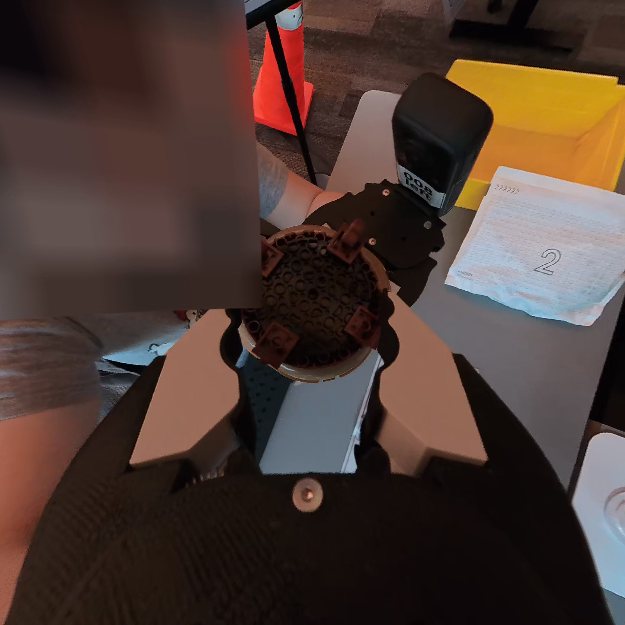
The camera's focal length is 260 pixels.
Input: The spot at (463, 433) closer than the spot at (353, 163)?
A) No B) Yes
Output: B)
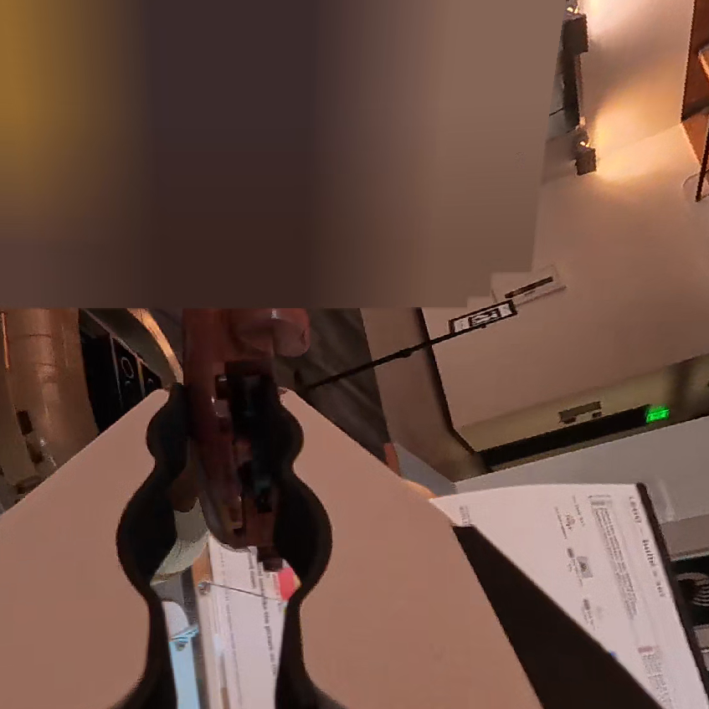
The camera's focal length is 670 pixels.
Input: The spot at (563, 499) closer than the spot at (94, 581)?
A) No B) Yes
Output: A)
